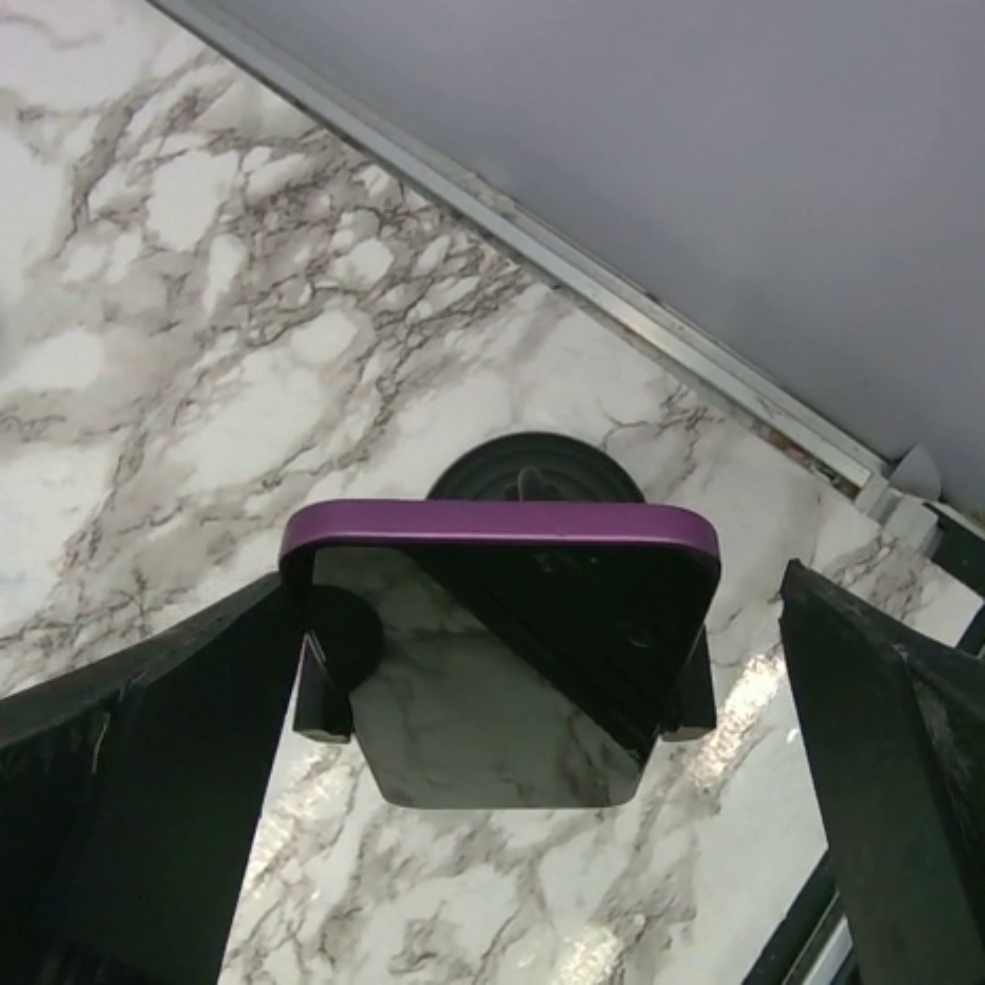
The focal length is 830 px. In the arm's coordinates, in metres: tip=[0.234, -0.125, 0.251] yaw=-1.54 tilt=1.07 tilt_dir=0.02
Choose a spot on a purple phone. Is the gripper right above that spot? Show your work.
Purple phone: pixel (533, 626)
Where the gripper would land: (540, 592)
Error right in the picture ≈ -0.001 m
Error up in the picture ≈ -0.007 m
Picture right, in the arm's axes = (cos(yaw), sin(yaw)) = (cos(-1.54), sin(-1.54)) = (0.031, -1.000)
Picture up, in the arm's axes = (-sin(yaw), cos(yaw)) = (1.000, 0.031)
Move = error right * picture right + error up * picture up = -0.001 * (0.031, -1.000) + (-0.007) * (1.000, 0.031) = (-0.007, 0.001) m
Goal = tip + move = (0.234, -0.125) + (-0.007, 0.001) = (0.227, -0.124) m
Distance to move = sqrt((-0.007)^2 + 0.001^2) = 0.007 m
Lined up (within 0.02 m)? 0.007 < 0.02, so yes
